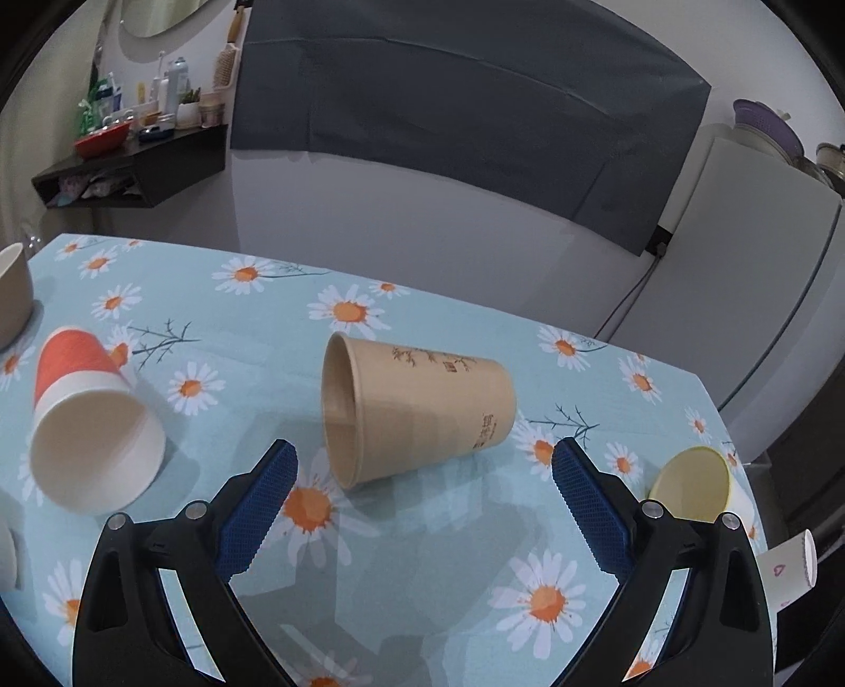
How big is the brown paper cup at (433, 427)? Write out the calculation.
Real size ≈ 9.8 cm
Endpoints: (321, 408), (504, 439)
Size in pixels = √((504 - 321)² + (439 - 408)²) = 186 px
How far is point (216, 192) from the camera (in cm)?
70.9
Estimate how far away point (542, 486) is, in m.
0.178
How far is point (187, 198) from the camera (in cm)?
71.4
